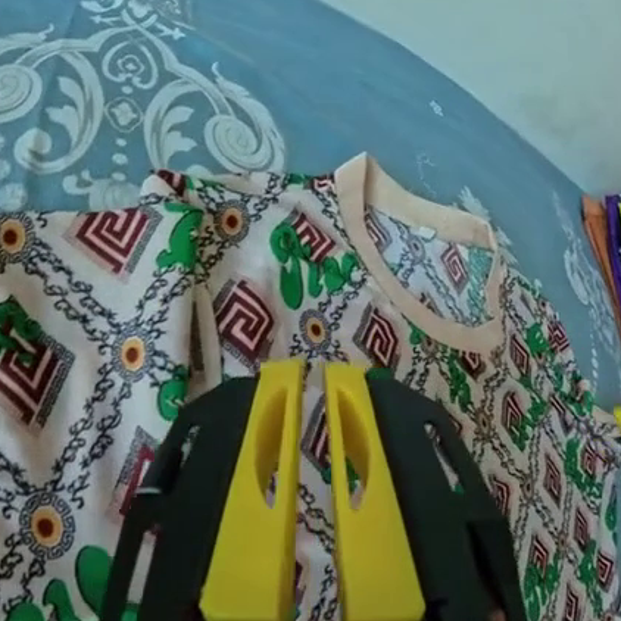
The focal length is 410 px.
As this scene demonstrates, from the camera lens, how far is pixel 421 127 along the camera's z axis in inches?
21.83

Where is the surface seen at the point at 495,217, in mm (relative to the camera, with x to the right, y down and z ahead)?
(272, -145, 576)

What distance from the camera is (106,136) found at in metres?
0.274

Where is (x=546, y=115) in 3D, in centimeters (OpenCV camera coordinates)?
(54.7, -47.9, 83.4)

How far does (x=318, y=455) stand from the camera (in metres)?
0.252

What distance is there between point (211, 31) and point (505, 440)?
0.532 meters

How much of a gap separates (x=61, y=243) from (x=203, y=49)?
272 mm

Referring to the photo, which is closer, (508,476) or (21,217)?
(21,217)

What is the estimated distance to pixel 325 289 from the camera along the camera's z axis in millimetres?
319

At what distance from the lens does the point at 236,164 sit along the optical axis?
33.2 centimetres

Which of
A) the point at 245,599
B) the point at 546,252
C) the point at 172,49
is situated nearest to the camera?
the point at 245,599

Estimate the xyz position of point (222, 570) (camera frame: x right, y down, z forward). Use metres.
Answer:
(-0.016, 0.044, 0.061)

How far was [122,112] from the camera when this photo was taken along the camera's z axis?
0.290 metres

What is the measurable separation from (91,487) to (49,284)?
116 mm

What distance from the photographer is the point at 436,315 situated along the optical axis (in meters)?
0.389

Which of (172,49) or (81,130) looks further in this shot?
(172,49)

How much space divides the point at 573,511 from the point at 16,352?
586 mm

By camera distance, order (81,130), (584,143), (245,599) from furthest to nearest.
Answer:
(584,143) → (81,130) → (245,599)

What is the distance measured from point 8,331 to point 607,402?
2.671 feet

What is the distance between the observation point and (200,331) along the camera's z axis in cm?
24.6

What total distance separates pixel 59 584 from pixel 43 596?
10mm

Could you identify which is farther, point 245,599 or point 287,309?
point 287,309

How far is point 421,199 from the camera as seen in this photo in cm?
44.0
